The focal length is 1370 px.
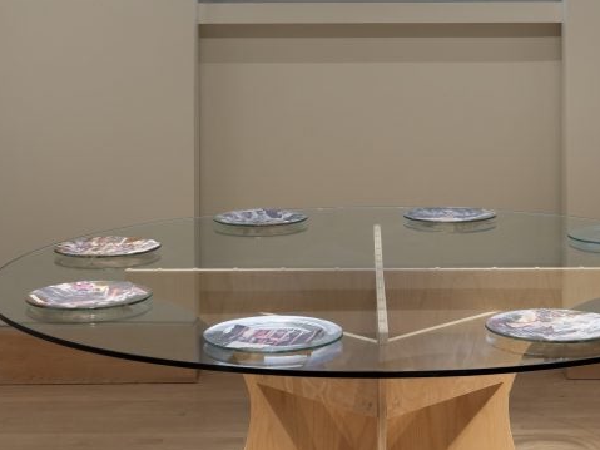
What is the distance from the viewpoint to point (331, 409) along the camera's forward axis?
9.48ft

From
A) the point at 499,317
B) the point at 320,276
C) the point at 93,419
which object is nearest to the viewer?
the point at 499,317

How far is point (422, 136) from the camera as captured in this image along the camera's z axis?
489 centimetres

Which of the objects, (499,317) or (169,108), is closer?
(499,317)

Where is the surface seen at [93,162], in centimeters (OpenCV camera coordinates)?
(-71, -22, 480)

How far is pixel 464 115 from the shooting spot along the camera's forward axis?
16.0 ft

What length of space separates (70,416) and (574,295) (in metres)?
2.31

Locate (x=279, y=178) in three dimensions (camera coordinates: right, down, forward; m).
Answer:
(-0.07, -0.17, 4.93)

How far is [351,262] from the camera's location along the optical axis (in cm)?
286

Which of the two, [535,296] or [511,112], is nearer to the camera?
[535,296]

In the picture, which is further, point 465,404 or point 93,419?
point 93,419

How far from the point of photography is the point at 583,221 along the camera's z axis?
135 inches

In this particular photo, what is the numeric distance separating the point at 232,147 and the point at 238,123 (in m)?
0.09

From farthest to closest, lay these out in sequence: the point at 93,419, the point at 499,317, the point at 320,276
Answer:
the point at 93,419 → the point at 320,276 → the point at 499,317

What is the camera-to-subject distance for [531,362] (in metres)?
2.01

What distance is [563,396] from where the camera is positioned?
14.9 ft

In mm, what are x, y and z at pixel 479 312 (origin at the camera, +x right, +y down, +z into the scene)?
(311, 152, 2357)

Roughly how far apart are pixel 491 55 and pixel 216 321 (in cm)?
276

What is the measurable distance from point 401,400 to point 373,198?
2.33 metres

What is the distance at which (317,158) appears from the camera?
491cm

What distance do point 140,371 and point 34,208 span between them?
68cm

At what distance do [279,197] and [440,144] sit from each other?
60 cm

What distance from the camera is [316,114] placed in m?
4.90
